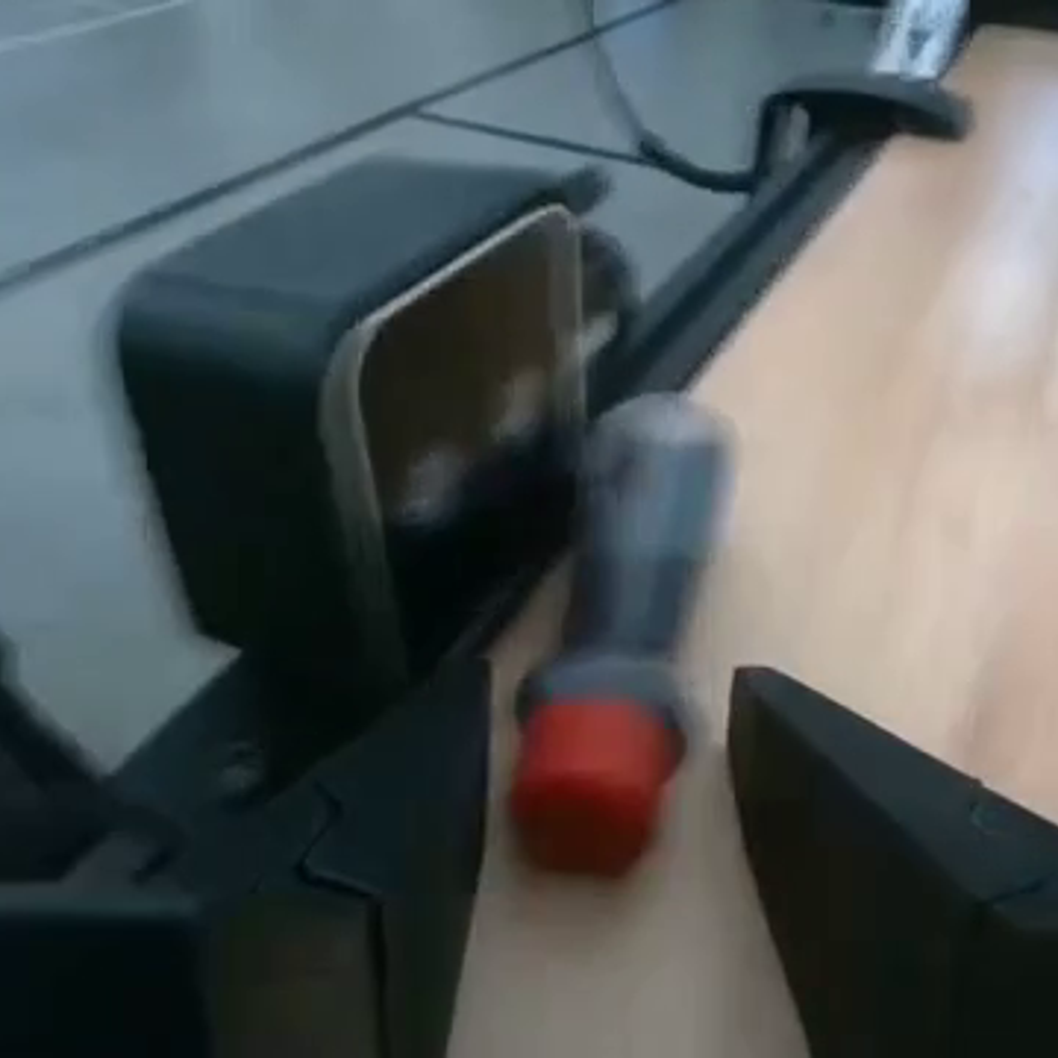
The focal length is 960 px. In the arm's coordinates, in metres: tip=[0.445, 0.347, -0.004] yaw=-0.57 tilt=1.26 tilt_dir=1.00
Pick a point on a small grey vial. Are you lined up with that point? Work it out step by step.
Small grey vial: at (618, 589)
Going straight down, the gripper lands at: (631, 697)
Offset right in the image ≈ -0.001 m
Offset up in the image ≈ 0.008 m
Image right, in the arm's axes = (cos(yaw), sin(yaw)) = (cos(-0.57), sin(-0.57)) = (0.842, -0.540)
Image up, in the arm's axes = (-sin(yaw), cos(yaw)) = (0.540, 0.842)
Move = offset right · image right + offset up · image up = -0.001 · (0.842, -0.540) + 0.008 · (0.540, 0.842) = (0.003, 0.007) m
Target = tip + move = (0.445, 0.347) + (0.003, 0.007) = (0.448, 0.354) m
Length of the move = √(0.003² + 0.007²) = 0.008 m
Lined up (within 0.02 m)? 0.008 < 0.02, so yes
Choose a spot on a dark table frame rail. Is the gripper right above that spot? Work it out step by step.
Dark table frame rail: at (786, 177)
Going straight down, the gripper lands at: (631, 697)
Offset right in the image ≈ 0.057 m
Offset up in the image ≈ 0.191 m
Image right, in the arm's axes = (cos(yaw), sin(yaw)) = (cos(-0.57), sin(-0.57)) = (0.842, -0.540)
Image up, in the arm's axes = (-sin(yaw), cos(yaw)) = (0.540, 0.842)
Move = offset right · image right + offset up · image up = 0.057 · (0.842, -0.540) + 0.191 · (0.540, 0.842) = (0.151, 0.130) m
Target = tip + move = (0.445, 0.347) + (0.151, 0.130) = (0.596, 0.477) m
Length of the move = √(0.151² + 0.130²) = 0.199 m
Lined up (within 0.02 m)? 0.199 ≥ 0.02, so no
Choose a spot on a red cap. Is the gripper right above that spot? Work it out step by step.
Red cap: at (586, 780)
Going straight down, the gripper lands at: (631, 697)
Offset right in the image ≈ -0.006 m
Offset up in the image ≈ -0.018 m
Image right, in the arm's axes = (cos(yaw), sin(yaw)) = (cos(-0.57), sin(-0.57)) = (0.842, -0.540)
Image up, in the arm's axes = (-sin(yaw), cos(yaw)) = (0.540, 0.842)
Move = offset right · image right + offset up · image up = -0.006 · (0.842, -0.540) + (-0.018) · (0.540, 0.842) = (-0.015, -0.012) m
Target = tip + move = (0.445, 0.347) + (-0.015, -0.012) = (0.430, 0.335) m
Length of the move = √((-0.015)² + (-0.012)²) = 0.019 m
Lined up (within 0.02 m)? 0.019 < 0.02, so yes
